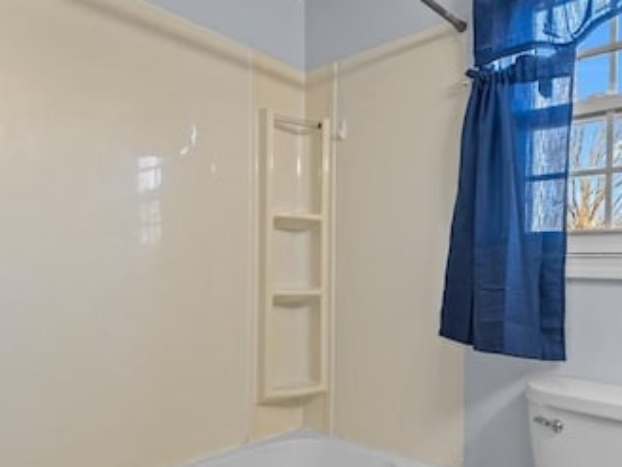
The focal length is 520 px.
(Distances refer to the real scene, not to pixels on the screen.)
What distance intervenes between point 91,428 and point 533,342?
134 centimetres

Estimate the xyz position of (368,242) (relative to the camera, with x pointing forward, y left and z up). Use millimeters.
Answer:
(2019, -231, -38)

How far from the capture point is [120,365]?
1696mm

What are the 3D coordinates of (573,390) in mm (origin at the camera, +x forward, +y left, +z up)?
(1301, -696, -414)

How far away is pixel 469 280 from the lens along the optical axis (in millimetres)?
1586

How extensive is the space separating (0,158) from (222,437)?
1.16m

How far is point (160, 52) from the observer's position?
1.85 metres

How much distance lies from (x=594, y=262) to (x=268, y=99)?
4.49 feet

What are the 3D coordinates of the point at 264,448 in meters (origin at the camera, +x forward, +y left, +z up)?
(1.94, 0.17, -0.81)

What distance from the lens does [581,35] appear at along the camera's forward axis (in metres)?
1.42

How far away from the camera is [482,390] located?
5.40ft

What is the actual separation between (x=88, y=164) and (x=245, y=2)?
93cm

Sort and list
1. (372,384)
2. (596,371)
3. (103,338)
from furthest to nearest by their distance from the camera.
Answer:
(372,384), (103,338), (596,371)

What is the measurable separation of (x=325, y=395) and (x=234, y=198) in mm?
873

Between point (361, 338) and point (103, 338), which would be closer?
point (103, 338)

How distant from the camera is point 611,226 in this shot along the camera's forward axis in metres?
1.44

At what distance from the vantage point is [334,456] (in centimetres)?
193

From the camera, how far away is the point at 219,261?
6.47 ft

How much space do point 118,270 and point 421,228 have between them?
1.02 meters

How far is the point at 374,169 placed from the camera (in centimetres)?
201

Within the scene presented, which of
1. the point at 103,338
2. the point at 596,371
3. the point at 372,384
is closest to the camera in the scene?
the point at 596,371

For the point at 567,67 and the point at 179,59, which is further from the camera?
the point at 179,59

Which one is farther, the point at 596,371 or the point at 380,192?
the point at 380,192
